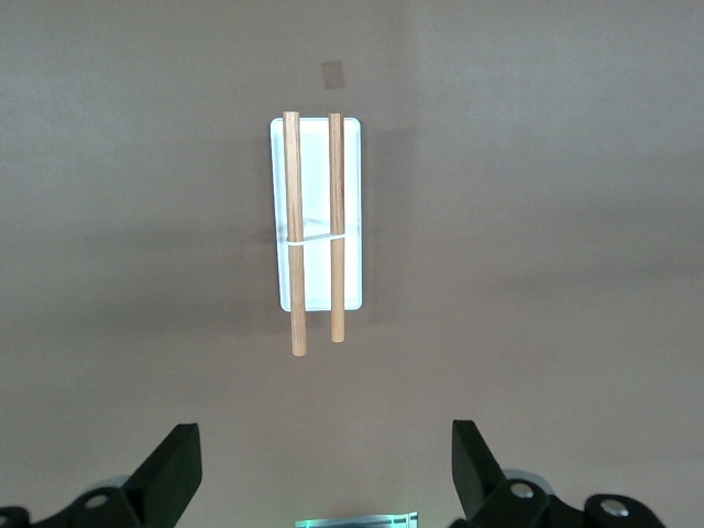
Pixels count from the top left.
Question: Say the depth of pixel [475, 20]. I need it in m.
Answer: Pixel [475, 20] sits about 0.49 meters away.

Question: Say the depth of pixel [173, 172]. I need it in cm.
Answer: It's about 51 centimeters away.

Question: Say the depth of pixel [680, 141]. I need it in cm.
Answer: I'd estimate 54 centimeters.

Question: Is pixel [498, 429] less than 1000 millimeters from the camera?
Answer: yes

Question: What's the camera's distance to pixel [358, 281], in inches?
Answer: 22 inches, roughly.

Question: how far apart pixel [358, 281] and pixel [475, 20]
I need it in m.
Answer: The distance is about 0.34 meters.

